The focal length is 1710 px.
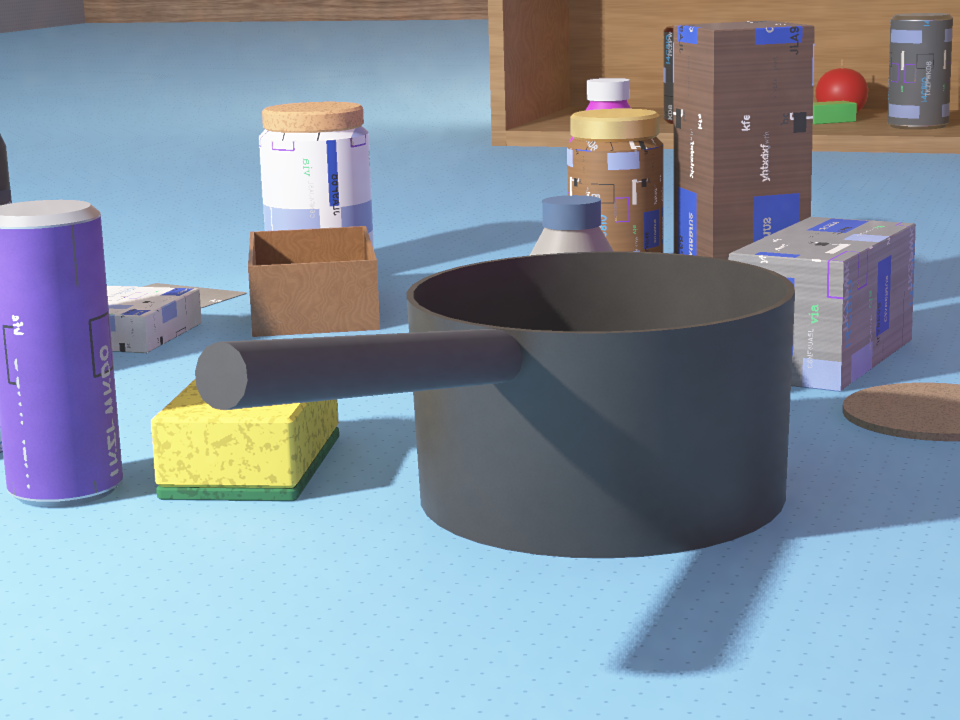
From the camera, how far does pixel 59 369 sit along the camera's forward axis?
0.761 meters

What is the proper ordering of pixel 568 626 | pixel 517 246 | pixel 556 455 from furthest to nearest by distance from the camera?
pixel 517 246, pixel 556 455, pixel 568 626

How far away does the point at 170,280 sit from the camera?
4.186 feet

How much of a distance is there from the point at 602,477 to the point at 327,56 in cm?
281.0

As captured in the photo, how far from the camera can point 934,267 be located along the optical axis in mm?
1241

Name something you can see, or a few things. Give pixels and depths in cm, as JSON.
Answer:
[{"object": "jar", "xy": [315, 167], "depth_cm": 121.6}]

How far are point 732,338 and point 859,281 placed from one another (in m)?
0.271

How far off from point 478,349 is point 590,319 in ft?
0.633

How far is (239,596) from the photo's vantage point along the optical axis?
26.36 inches

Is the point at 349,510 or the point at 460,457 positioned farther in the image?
the point at 349,510

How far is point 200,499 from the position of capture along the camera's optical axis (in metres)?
0.782

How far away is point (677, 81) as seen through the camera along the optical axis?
1081 millimetres

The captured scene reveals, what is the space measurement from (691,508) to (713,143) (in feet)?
1.282

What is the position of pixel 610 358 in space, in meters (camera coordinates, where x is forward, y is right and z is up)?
(0.674, 0.051, 0.001)

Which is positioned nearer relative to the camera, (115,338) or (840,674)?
(840,674)

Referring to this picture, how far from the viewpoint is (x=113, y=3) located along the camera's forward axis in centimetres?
486.3

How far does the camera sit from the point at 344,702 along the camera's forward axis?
1.889 ft

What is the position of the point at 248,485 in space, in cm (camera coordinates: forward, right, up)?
(77.8, -10.5, -5.7)
